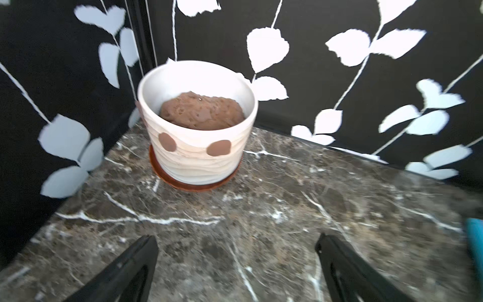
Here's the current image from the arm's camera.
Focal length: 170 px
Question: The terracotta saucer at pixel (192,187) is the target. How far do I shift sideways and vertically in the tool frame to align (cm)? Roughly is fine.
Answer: 9 left; 13 down

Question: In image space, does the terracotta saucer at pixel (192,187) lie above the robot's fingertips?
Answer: yes

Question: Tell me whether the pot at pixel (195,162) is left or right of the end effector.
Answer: left

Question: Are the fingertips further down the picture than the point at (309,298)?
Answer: no

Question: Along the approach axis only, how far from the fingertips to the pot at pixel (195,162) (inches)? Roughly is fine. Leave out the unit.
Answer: 7

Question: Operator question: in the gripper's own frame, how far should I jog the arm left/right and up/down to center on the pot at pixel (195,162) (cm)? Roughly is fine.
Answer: 7 left; 6 down

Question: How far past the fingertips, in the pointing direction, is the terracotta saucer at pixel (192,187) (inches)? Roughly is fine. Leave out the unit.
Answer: 8

